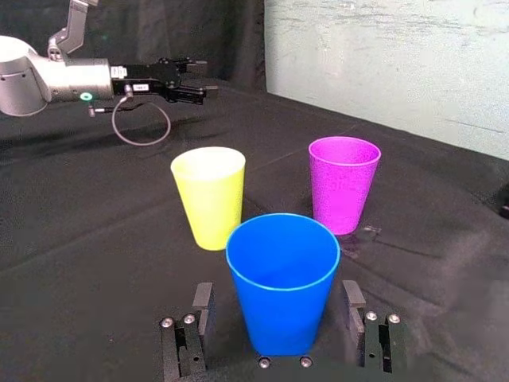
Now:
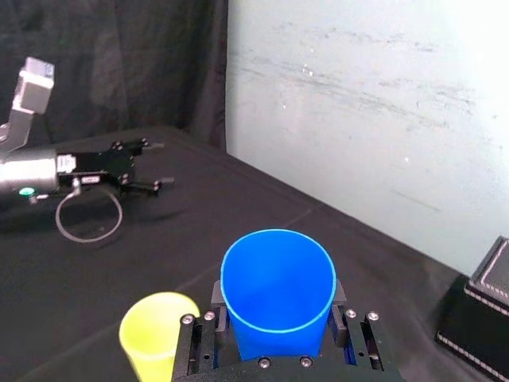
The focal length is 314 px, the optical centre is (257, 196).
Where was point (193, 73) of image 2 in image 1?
[232, 24]
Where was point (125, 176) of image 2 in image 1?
[171, 82]
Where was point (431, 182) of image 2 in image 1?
[492, 101]
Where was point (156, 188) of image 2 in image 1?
[201, 93]
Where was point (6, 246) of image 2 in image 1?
[71, 156]
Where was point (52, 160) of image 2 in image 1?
[106, 66]
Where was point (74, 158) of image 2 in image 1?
[125, 69]
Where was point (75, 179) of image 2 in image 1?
[127, 85]
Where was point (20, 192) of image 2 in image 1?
[81, 96]
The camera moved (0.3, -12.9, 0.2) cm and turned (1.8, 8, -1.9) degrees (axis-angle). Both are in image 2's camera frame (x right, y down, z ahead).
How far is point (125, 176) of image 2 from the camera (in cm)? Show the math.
In image 1: (171, 82)
Lens distortion: small
Corrected for the turn = (171, 82) rotated by (-1.8, -8, 1.9) degrees = (127, 84)
Shift in y = 84 - 176 = -92 px
Pixels from centre = 84 - 196 = -112 px
Depth = (focal length * move down - pixels from centre * move ahead) / shift = (314 * (-12.9) - (-112) * 0.2) / (-92) = (-4050.6 - (-22.4)) / (-92) = -4028.2 / (-92) = 43.8 cm
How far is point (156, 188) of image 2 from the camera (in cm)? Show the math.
In image 1: (201, 93)
Lens distortion: small
Corrected for the turn = (201, 93) rotated by (-1.8, -8, 1.9) degrees = (159, 98)
Shift in y = 98 - 188 = -90 px
Pixels from centre = 98 - 196 = -98 px
Depth = (focal length * move down - pixels from centre * move ahead) / shift = (314 * (-12.9) - (-98) * 0.2) / (-90) = (-4050.6 - (-19.6)) / (-90) = -4031 / (-90) = 44.8 cm
